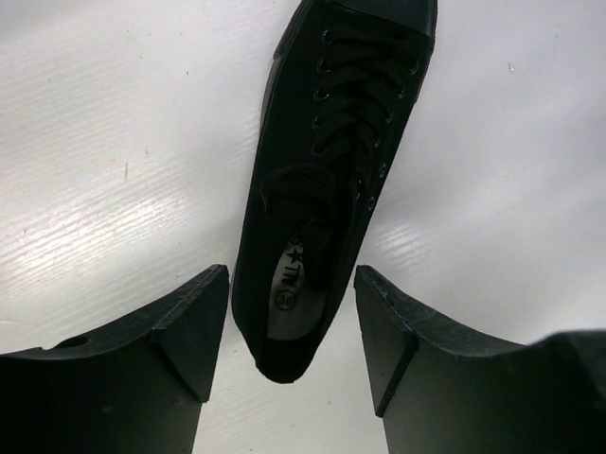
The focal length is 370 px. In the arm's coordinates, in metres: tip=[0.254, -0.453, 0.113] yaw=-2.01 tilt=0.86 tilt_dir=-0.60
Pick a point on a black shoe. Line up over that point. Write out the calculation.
Black shoe: at (352, 57)
Where the gripper would land: (271, 250)
Gap right in the image ≈ 0.042 m
Gap up in the image ≈ 0.109 m
Image right, in the arm's axes = (cos(yaw), sin(yaw)) = (cos(-2.01), sin(-2.01)) = (-0.425, -0.905)
Image up, in the arm's axes = (-sin(yaw), cos(yaw)) = (0.905, -0.425)
Move = gap right × image right + gap up × image up = 0.042 × (-0.425, -0.905) + 0.109 × (0.905, -0.425) = (0.081, -0.084) m
Target = tip + move = (0.254, -0.453) + (0.081, -0.084) = (0.335, -0.537) m
Length of the move = √(0.081² + (-0.084)²) = 0.117 m
Lined up to begin with (within 0.02 m)? 0.117 ≥ 0.02, so no
